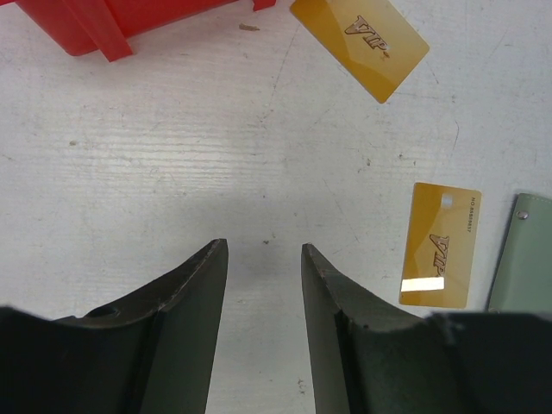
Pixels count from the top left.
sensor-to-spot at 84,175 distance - 19.3 centimeters
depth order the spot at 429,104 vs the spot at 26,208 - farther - the spot at 429,104
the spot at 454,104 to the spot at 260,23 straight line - 14.2 centimeters
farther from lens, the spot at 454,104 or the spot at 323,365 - the spot at 454,104
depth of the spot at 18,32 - 18.3 centimeters
